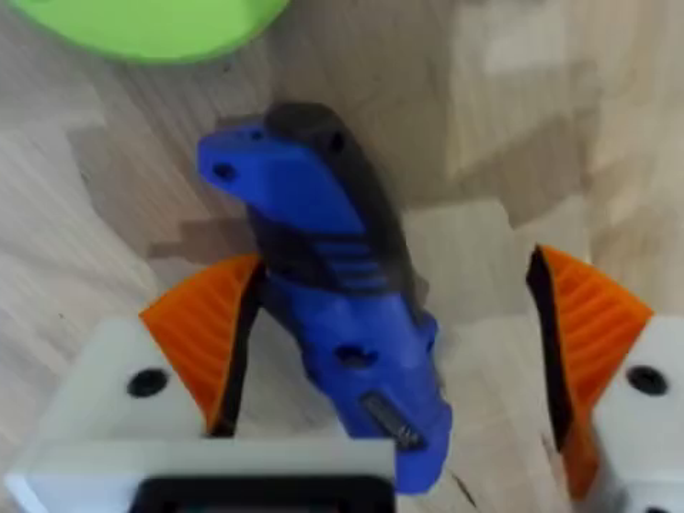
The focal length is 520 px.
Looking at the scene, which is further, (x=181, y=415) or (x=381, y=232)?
(x=381, y=232)

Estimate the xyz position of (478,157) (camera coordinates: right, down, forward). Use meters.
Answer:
(0.051, -0.037, 0.190)

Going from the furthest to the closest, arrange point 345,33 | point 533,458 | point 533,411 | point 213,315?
point 533,458 → point 533,411 → point 213,315 → point 345,33

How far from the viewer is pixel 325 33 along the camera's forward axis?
0.160 m

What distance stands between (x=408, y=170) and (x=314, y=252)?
46 millimetres

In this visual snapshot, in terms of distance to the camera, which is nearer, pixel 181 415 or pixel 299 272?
pixel 181 415

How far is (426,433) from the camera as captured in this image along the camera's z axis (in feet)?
0.736

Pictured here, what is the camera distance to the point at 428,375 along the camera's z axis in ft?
0.695

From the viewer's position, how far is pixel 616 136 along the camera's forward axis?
0.190 meters

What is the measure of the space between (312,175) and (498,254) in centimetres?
9.3

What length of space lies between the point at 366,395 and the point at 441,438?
5.1 cm

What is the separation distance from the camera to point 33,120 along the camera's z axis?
170mm

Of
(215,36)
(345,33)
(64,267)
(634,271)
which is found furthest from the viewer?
(634,271)

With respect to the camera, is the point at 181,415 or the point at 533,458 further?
the point at 533,458

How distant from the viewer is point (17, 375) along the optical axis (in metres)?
0.234

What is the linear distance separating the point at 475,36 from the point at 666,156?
3.83 inches

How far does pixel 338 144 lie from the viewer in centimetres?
17.9

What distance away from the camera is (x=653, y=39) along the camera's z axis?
6.61 inches

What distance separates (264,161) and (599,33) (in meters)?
0.119

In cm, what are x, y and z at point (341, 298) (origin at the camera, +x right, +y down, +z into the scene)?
(0.0, 1.5, 18.4)

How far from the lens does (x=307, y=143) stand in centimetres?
17.4

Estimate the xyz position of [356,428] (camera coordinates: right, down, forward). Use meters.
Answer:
(0.007, 0.072, 0.220)

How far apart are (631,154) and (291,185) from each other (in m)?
0.133
